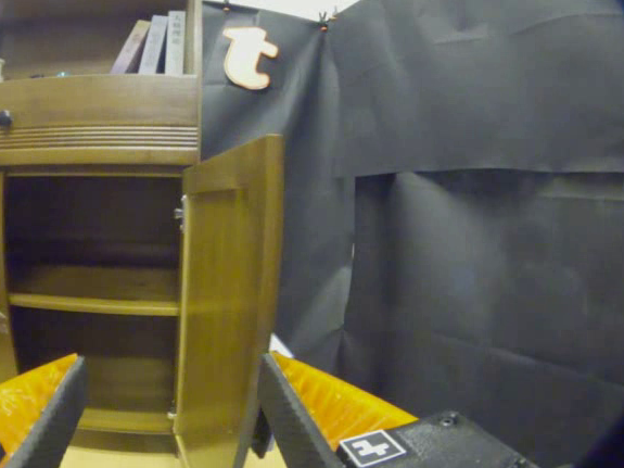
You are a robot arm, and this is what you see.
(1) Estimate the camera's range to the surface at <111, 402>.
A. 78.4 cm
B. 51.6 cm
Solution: B
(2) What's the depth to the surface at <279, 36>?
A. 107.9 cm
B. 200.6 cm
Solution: A
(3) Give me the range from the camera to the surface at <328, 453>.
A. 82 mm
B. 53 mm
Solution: A
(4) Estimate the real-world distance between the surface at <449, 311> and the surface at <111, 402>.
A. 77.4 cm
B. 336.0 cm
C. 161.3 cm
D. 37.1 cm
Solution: A
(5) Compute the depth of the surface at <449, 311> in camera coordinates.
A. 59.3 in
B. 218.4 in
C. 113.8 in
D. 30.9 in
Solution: D
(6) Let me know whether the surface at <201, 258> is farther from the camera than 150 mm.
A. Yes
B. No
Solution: A
